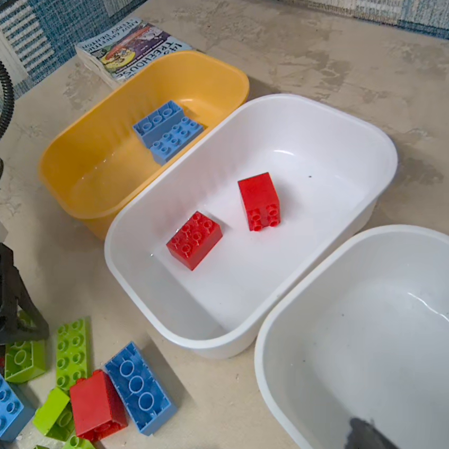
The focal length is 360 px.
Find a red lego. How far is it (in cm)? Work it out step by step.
Pixel: (200, 234)
Endpoints: (177, 259), (211, 220)
Apparent size = sqrt((211 - 177)^2 + (259 - 220)^2) = 52 px
Actual size: about 5.1 cm
Distance from the camera = focal length * actual size / apparent size = 360 * 5.1 / 52 = 35.3 cm
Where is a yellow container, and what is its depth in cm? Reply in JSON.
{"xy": [98, 166], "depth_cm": 48.4}
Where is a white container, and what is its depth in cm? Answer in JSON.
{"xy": [327, 157], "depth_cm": 36.2}
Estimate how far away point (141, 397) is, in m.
0.288
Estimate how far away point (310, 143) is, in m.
0.370
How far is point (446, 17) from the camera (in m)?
0.443
